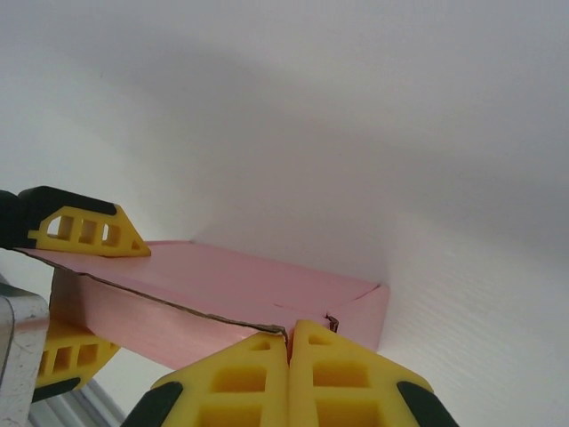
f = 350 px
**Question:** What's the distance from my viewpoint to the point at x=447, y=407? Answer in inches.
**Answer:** 7.2

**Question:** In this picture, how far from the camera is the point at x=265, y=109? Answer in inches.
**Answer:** 10.1

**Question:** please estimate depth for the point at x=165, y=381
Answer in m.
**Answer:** 0.065

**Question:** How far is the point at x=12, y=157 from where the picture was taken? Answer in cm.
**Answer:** 39.7

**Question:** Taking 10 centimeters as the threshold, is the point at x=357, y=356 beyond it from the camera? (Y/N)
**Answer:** N

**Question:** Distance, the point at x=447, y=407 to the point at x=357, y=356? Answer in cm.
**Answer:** 15.0

